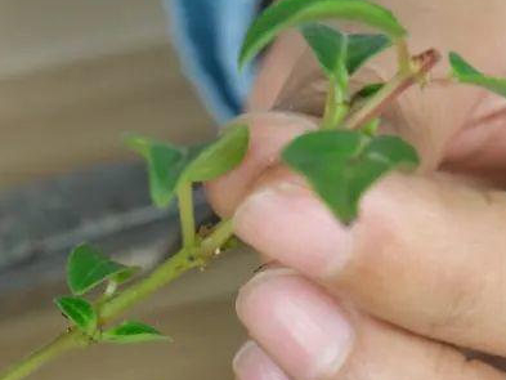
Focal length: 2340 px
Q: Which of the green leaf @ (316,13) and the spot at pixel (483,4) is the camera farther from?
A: spot at pixel (483,4)
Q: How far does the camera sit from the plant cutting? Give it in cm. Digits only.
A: 22.0
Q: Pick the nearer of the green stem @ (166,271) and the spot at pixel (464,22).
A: green stem @ (166,271)
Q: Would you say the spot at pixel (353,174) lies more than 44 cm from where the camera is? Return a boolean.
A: false
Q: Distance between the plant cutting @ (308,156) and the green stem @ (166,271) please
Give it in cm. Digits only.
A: 3.1
